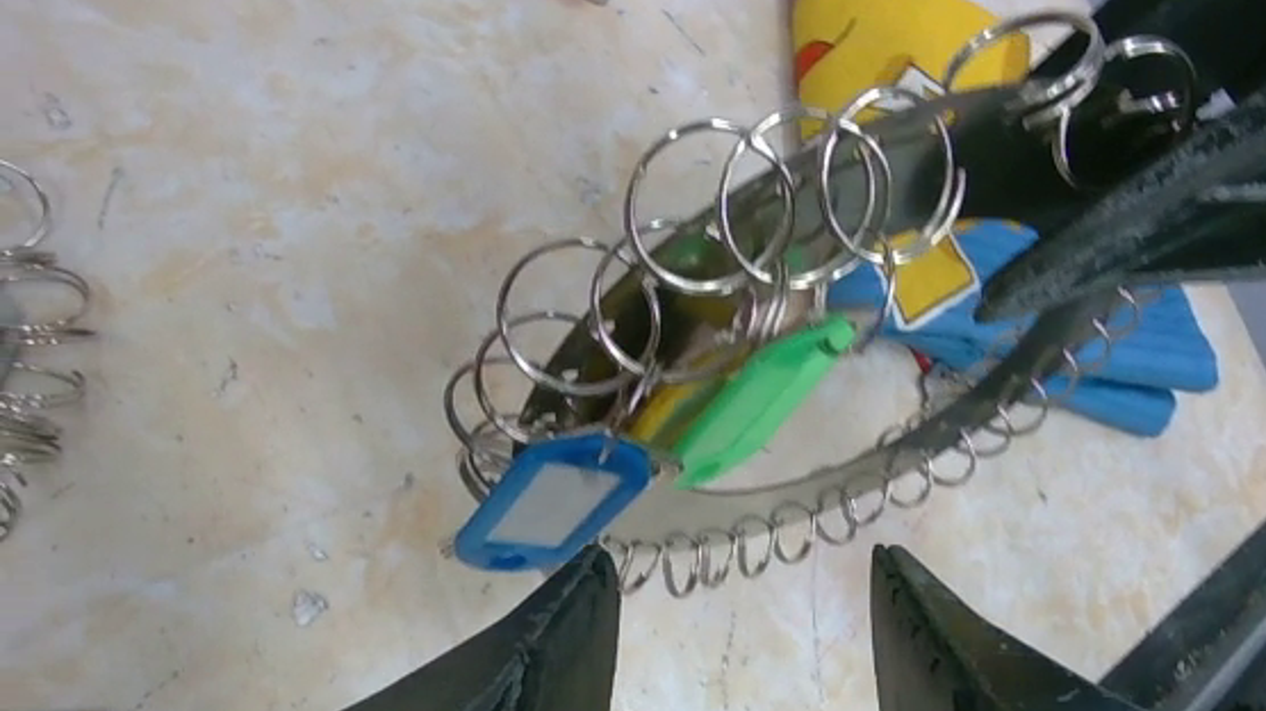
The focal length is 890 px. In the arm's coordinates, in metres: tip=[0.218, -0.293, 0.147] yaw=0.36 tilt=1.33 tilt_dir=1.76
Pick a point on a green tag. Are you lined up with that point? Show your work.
Green tag: at (786, 368)
Where the gripper would land if it went straight down: (490, 679)
Offset right in the picture ≈ -0.011 m (measured in the arm's xy plane; from this camera angle, the point appears right of the landing spot)
Offset up in the picture ≈ 0.022 m
Picture right, in the arm's axes = (cos(yaw), sin(yaw)) = (cos(0.36), sin(0.36)) = (0.936, 0.352)
Picture up, in the arm's axes = (-sin(yaw), cos(yaw)) = (-0.352, 0.936)
Move = offset right × picture right + offset up × picture up = -0.011 × (0.936, 0.352) + 0.022 × (-0.352, 0.936) = (-0.018, 0.017) m
New position = tip + move = (0.218, -0.293) + (-0.018, 0.017) = (0.200, -0.276) m
Distance to move = √((-0.018)² + 0.017²) = 0.025 m
Lined up (within 0.02 m)? 0.025 ≥ 0.02, so no
